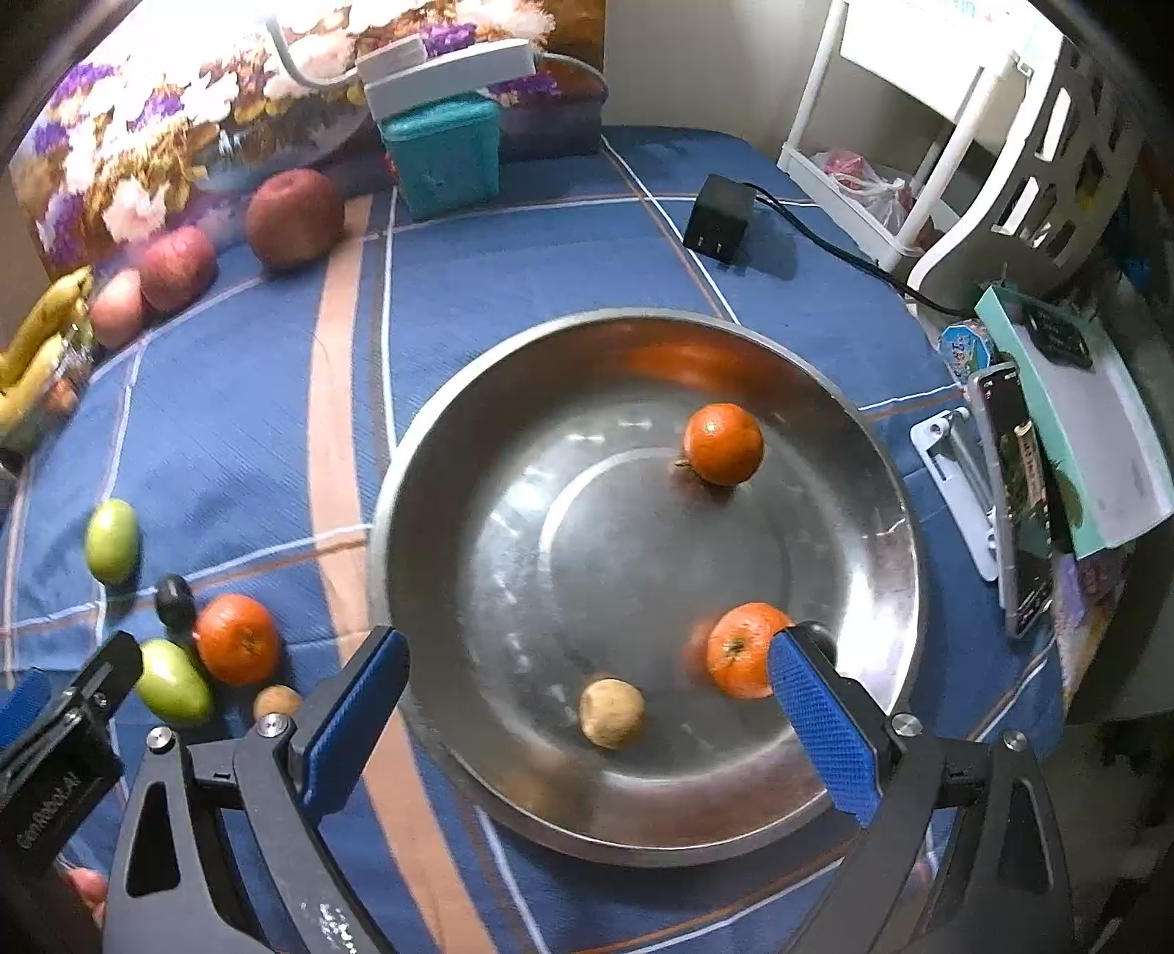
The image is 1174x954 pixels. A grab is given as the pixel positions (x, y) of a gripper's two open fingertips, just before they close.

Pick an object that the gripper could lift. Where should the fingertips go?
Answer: [[662, 419], [765, 495]]

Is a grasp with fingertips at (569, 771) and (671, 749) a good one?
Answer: No

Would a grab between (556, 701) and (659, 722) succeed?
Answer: Yes

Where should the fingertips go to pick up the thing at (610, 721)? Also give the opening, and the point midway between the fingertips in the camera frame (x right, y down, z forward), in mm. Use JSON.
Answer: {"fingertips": [[572, 758], [645, 663]], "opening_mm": 48, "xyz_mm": [9, 79, 161]}

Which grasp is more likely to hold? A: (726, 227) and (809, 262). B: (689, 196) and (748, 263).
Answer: B

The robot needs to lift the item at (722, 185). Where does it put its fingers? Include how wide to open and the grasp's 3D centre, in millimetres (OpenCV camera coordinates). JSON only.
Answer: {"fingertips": [[679, 213], [756, 241]], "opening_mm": 59, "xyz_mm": [96, -201, 271]}

